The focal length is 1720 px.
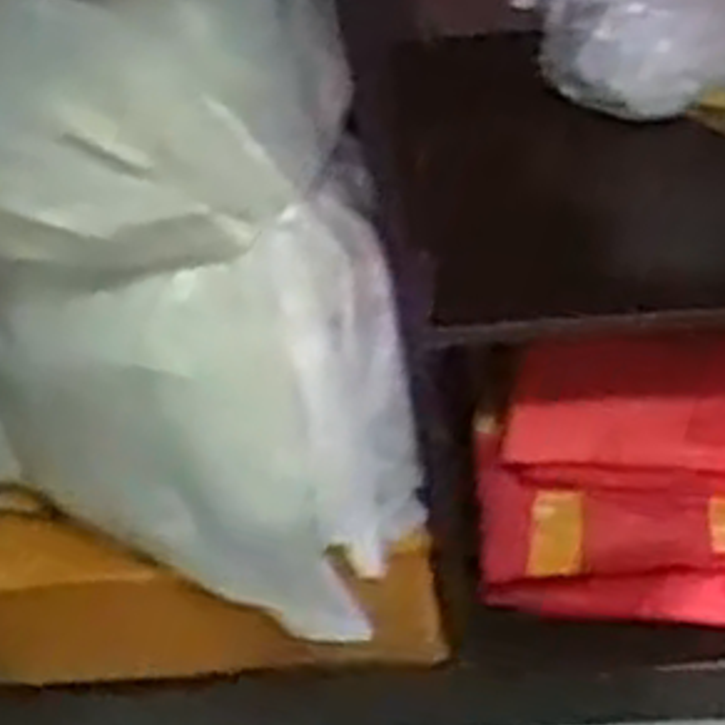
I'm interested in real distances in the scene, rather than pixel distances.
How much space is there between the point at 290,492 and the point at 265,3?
35.9 cm

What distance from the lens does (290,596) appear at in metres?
1.198

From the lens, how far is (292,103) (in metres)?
1.035

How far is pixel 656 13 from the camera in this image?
104.9 cm

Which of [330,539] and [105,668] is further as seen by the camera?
[105,668]

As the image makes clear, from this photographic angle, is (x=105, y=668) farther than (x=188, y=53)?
Yes

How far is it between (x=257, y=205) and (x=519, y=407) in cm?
30.3

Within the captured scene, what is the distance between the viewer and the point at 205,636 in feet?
4.233

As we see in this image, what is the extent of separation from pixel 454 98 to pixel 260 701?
0.495 metres

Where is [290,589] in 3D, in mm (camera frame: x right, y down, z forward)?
(-49, 154, 1196)

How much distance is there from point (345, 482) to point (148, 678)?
0.256m

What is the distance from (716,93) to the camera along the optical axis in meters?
1.102

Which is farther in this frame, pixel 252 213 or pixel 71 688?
pixel 71 688

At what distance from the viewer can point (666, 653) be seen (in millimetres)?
1353

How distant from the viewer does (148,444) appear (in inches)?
44.63

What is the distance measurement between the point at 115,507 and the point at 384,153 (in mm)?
370

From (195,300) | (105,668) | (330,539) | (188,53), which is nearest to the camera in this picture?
(188,53)

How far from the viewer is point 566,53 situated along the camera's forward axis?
1.094 metres

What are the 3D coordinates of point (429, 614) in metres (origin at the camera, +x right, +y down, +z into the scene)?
(0.050, 0.184, 1.284)

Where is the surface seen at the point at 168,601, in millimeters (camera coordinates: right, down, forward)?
(-139, 170, 1259)

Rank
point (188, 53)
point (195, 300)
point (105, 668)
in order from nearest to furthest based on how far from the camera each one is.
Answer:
point (188, 53)
point (195, 300)
point (105, 668)

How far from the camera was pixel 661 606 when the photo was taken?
4.341ft

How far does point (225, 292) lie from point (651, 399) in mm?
347
